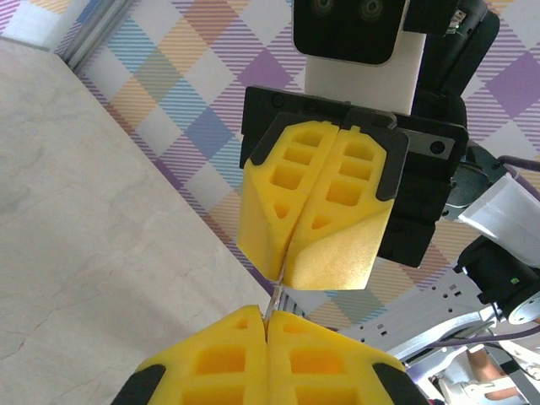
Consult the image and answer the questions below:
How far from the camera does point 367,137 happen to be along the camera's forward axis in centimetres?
12.3

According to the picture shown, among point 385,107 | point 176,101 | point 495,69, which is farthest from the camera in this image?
point 176,101

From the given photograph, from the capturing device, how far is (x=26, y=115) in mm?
511

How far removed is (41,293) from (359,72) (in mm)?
377

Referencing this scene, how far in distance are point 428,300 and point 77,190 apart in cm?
51.6

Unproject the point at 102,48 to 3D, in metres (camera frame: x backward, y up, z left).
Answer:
(-0.763, 0.361, 0.378)

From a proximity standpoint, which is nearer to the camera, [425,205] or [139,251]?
[425,205]

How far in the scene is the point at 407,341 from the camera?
412 millimetres

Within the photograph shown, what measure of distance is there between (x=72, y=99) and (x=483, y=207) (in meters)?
0.700

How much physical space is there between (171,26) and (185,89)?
0.449ft

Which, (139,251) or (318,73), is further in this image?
(139,251)

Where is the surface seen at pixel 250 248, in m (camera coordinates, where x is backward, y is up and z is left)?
(-0.109, -0.015, 0.005)

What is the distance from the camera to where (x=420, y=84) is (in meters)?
0.197

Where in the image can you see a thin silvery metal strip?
[275, 297]

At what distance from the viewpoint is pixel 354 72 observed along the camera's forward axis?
14.4 cm

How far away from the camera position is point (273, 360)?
6.4cm

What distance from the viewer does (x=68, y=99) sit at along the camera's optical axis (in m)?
0.632

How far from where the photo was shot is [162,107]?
771mm
